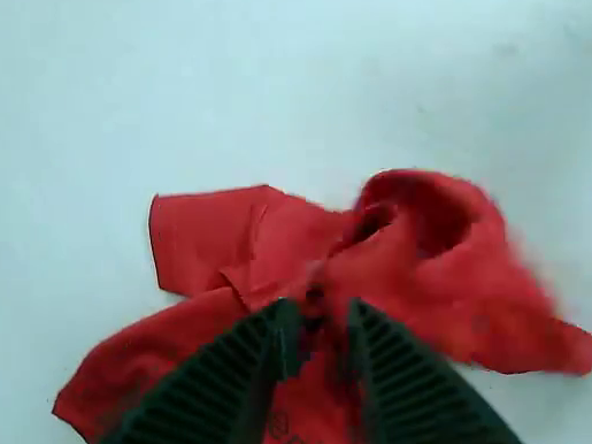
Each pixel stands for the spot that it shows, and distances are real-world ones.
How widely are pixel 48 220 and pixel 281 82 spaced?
191 millimetres

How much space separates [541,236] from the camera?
0.265 m

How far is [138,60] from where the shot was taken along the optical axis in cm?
36.2

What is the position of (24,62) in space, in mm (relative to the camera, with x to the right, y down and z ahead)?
(-195, -114, 391)

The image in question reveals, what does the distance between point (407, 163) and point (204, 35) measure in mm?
160

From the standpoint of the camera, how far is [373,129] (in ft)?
0.991

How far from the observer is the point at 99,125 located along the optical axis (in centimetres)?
36.7

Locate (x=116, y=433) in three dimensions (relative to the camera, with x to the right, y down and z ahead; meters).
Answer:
(-0.030, 0.035, 0.087)

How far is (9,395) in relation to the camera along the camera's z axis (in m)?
0.372

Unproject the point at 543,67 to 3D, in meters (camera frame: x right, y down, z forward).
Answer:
(0.131, -0.082, 0.273)

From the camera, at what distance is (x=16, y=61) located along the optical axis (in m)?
0.393

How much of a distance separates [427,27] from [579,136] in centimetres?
10.3

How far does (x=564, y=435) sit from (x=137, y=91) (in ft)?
1.076

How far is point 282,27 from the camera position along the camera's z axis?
32.8cm

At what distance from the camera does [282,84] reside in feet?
1.063

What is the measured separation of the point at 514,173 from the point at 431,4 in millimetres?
108

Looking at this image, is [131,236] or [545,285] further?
[131,236]

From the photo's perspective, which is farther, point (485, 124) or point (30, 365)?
point (30, 365)

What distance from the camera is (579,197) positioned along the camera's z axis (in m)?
0.261

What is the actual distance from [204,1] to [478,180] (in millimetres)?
211
